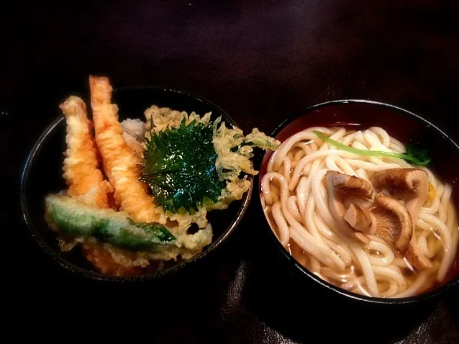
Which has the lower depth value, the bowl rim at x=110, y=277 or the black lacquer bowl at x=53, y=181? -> The bowl rim.
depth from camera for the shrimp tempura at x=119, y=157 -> 42.7 cm.
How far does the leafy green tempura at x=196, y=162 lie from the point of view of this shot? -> 42.5 cm.
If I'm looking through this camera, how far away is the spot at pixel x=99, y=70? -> 57.3 cm.
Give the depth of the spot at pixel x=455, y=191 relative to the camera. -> 47.1 cm.
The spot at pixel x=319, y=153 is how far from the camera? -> 49.2 cm.
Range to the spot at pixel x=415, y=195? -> 45.1 cm.
